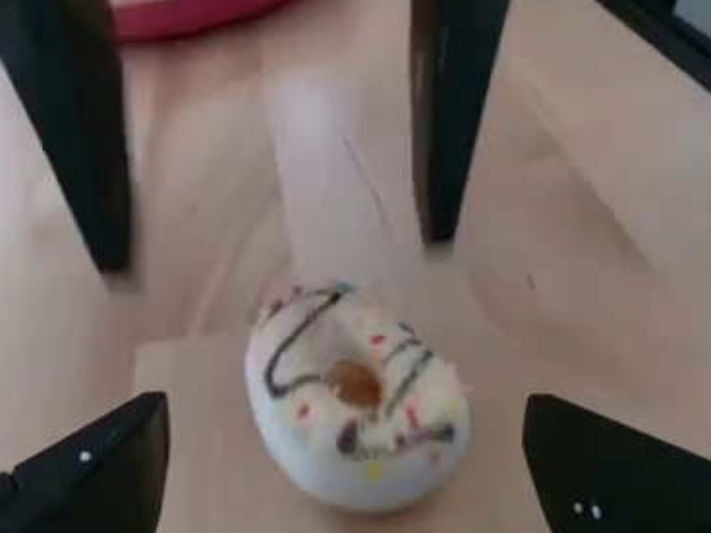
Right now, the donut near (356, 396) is 0.008 m from the gripper tips.
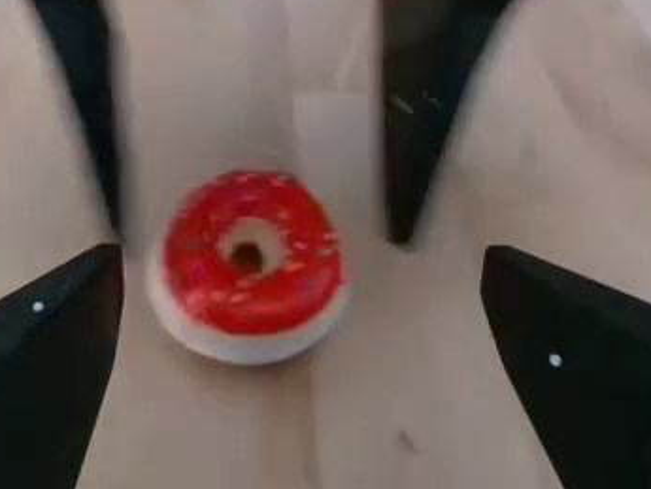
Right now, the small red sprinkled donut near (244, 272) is 0.019 m from the gripper tips.
